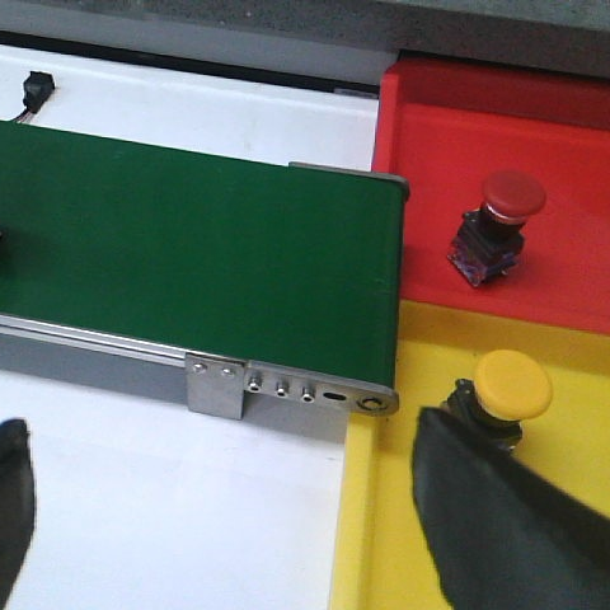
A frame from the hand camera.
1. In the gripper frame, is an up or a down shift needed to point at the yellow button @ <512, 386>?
down
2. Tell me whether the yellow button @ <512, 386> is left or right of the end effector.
right
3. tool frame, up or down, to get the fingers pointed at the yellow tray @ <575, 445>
down
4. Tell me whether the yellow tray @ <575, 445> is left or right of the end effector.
right
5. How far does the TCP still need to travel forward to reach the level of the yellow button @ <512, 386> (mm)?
179 mm
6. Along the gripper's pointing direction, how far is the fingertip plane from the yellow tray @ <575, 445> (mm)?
220 mm
